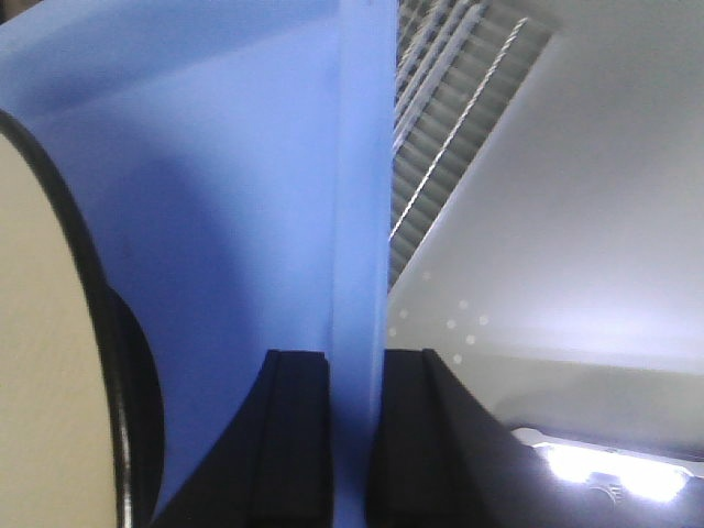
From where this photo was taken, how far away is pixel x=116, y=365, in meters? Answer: About 0.105 meters.
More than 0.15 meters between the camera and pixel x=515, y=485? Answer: Nope.
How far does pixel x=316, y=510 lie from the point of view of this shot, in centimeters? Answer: About 6.5 centimeters.
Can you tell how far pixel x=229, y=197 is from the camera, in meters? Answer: About 0.171 meters.
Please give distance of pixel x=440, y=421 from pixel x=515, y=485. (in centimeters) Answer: About 2.0 centimeters.
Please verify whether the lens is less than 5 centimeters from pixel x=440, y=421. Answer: Nope.
